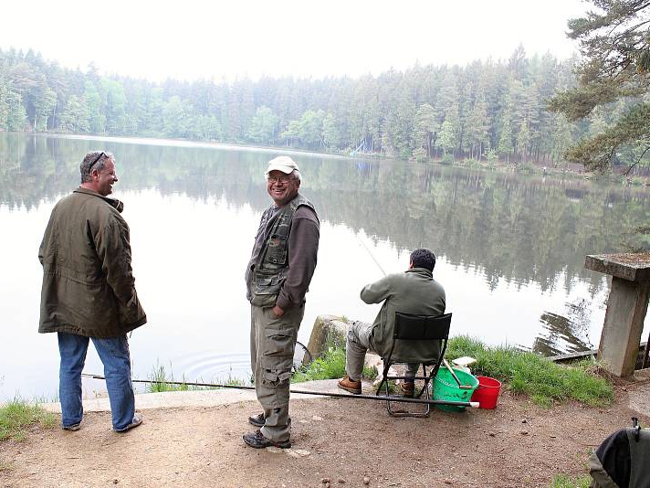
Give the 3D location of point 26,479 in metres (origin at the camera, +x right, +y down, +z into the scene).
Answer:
(-1.60, 1.26, 2.99)

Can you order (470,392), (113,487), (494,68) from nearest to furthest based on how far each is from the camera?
(113,487) < (470,392) < (494,68)

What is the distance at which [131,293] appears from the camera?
3411mm

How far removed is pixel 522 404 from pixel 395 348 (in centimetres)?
125

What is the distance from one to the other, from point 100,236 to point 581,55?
13.6m

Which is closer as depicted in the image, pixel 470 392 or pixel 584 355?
pixel 470 392

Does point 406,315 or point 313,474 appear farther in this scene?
point 406,315

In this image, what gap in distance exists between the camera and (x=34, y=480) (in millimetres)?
2989

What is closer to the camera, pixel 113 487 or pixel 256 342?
pixel 113 487

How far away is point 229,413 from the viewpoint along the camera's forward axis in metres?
4.10

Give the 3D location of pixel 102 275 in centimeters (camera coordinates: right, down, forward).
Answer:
(-133, 19, 332)

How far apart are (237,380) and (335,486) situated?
12.6ft

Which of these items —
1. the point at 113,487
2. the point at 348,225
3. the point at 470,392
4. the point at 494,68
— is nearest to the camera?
the point at 113,487

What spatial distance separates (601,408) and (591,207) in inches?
1159

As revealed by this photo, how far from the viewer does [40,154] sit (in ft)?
127

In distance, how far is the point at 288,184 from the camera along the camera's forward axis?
3.37 m

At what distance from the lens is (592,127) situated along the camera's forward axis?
5655cm

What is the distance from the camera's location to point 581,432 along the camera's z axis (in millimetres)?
4111

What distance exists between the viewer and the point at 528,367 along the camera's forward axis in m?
5.01

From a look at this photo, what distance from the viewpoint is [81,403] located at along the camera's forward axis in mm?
3678

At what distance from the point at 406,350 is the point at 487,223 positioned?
65.0 ft

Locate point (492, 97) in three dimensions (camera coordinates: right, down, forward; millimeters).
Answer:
(21326, -18672, 72095)

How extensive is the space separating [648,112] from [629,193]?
34.4 m
